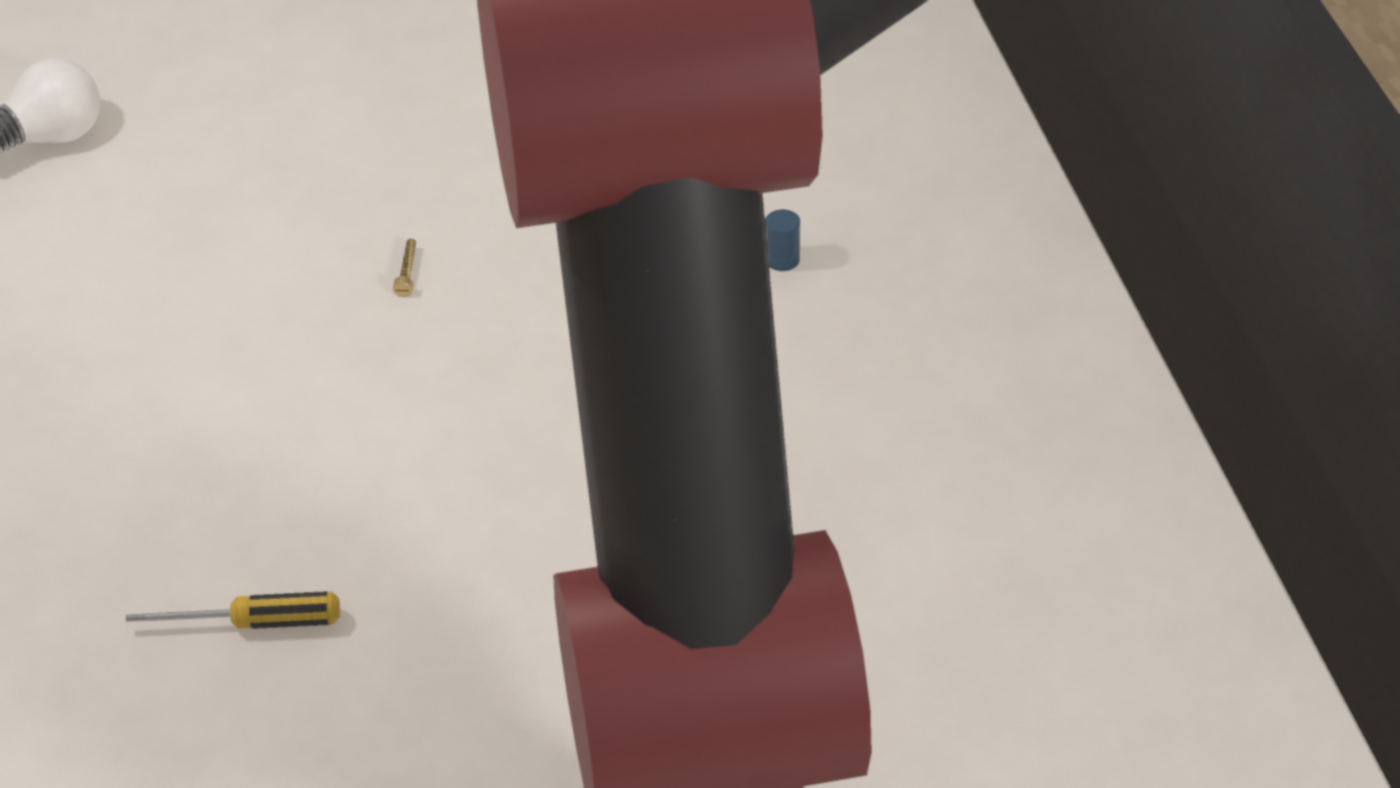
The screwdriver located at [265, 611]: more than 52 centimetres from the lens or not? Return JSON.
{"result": true}

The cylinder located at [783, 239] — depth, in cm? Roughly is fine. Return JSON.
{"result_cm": 142}

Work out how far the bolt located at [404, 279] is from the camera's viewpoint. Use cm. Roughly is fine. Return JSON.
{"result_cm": 142}

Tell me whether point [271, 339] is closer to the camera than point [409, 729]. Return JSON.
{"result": false}

